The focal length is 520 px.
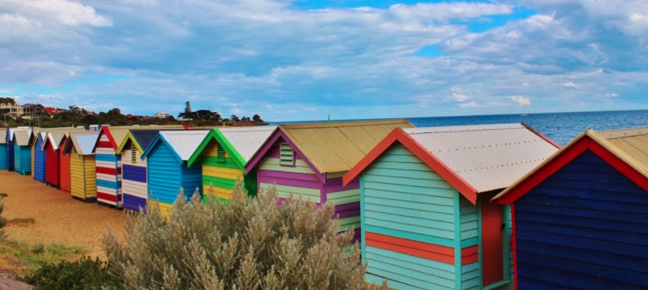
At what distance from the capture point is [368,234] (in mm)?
12273

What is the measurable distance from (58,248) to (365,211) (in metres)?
9.58

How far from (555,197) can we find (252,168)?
915cm

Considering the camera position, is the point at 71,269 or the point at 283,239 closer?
the point at 283,239

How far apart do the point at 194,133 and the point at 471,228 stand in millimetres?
13326

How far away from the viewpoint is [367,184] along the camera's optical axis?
1223cm

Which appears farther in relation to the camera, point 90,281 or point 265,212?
point 90,281

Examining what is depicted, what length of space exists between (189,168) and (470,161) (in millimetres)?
11599

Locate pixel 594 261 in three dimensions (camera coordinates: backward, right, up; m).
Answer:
(-7.89, 4.11, -1.77)

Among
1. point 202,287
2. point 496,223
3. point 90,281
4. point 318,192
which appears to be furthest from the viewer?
point 318,192

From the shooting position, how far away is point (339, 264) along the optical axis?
608 cm

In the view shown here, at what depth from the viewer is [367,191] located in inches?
482

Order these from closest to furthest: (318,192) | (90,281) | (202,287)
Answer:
(202,287) → (90,281) → (318,192)

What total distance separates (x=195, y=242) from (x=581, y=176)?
19.5 feet

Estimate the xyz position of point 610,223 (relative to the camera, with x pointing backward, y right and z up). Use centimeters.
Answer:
(-776, 427, -118)

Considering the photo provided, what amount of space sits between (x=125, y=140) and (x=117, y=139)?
7.85 feet

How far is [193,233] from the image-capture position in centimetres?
588

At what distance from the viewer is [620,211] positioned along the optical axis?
7.66 metres

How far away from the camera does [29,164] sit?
43438 mm

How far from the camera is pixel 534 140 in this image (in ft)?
45.1

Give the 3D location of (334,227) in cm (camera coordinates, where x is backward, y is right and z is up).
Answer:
(-660, 13, -105)

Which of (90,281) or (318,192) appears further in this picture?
(318,192)

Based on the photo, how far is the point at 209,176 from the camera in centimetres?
1852
